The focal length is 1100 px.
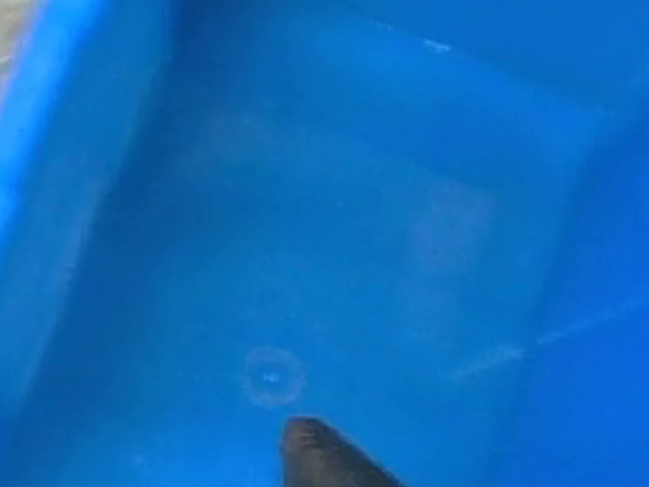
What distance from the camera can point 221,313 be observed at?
314 mm

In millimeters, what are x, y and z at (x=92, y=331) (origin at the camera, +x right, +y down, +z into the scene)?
(-66, 25, 306)

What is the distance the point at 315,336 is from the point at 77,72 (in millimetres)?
125

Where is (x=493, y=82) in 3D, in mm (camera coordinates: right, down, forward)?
(47, -47, 341)

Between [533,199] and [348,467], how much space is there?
0.23 m

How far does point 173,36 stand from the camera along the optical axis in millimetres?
323

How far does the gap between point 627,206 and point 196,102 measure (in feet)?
0.40

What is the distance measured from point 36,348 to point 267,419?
0.221 feet

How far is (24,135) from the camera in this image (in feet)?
0.67

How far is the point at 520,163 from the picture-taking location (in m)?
0.34

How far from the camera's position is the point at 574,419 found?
10.66 inches

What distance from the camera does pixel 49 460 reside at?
29.6cm

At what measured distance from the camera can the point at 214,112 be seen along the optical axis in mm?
327

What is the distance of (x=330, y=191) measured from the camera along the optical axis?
1.072ft

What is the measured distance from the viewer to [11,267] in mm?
219

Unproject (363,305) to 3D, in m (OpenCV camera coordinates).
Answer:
(0.010, 0.018, 0.321)
